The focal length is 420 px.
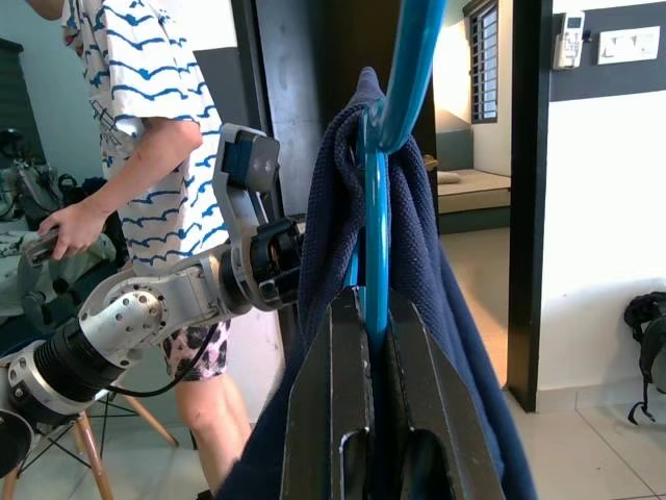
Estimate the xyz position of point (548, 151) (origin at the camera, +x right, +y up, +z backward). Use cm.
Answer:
(59.3, 25.6, -115.1)

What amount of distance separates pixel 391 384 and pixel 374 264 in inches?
0.90

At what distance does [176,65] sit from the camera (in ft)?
2.617

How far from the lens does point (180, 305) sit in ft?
1.054

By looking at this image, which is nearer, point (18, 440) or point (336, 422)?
point (336, 422)

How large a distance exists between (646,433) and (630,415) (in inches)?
3.36

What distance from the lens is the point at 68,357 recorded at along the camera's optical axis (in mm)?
313

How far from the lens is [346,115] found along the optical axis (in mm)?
113

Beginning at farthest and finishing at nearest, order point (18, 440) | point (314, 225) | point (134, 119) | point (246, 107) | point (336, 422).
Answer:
1. point (246, 107)
2. point (134, 119)
3. point (18, 440)
4. point (314, 225)
5. point (336, 422)

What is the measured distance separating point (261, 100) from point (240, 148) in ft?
2.716

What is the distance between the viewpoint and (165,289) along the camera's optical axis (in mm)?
321

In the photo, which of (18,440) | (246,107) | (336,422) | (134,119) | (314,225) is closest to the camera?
(336,422)

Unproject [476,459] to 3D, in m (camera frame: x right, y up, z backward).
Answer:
(0.021, -0.031, -0.061)

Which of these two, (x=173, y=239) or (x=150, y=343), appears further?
(x=173, y=239)

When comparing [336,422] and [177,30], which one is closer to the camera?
[336,422]

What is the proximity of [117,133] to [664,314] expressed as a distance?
1395 millimetres

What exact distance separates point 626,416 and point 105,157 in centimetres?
157.1

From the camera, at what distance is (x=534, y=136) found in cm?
115.3

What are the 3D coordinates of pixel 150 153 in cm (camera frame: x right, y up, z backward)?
(-34.5, 17.2, -79.3)

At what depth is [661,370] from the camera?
1105 mm

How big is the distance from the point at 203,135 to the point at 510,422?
830 mm

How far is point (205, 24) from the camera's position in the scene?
1.003 meters

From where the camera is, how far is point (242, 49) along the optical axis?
3.391 feet
